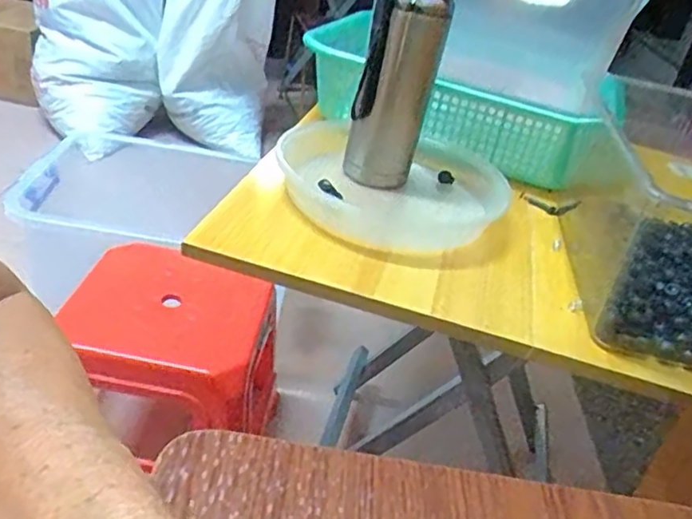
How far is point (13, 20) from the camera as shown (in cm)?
210.0

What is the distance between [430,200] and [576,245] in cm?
15.8

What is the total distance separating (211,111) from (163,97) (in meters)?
0.154

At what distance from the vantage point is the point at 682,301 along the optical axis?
22.50 inches

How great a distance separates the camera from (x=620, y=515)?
334 mm

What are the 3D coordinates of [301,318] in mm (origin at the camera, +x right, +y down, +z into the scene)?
(-91, 120, 1299)

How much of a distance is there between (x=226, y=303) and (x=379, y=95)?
340mm

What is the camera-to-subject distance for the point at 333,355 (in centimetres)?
121.9

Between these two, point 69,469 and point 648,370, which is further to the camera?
point 648,370

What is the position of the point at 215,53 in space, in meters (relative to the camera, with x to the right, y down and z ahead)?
(-0.383, -0.602, 1.863)

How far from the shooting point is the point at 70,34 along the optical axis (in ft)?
6.046

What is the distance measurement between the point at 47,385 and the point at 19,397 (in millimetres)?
12

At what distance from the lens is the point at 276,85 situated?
2.559 metres

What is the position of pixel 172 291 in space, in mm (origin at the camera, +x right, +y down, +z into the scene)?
(-236, 44, 863)

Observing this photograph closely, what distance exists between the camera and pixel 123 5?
1.851m

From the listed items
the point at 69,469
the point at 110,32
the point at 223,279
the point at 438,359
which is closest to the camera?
the point at 69,469

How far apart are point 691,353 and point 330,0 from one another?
100.83 inches

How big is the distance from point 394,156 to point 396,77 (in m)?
0.086

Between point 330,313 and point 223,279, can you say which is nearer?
point 223,279

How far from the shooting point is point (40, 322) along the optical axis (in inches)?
11.63

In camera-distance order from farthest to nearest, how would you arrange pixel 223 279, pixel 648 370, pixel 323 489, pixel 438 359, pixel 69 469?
1. pixel 438 359
2. pixel 223 279
3. pixel 648 370
4. pixel 323 489
5. pixel 69 469

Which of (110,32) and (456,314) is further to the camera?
(110,32)

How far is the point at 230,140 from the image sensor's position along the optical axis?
187.3 centimetres
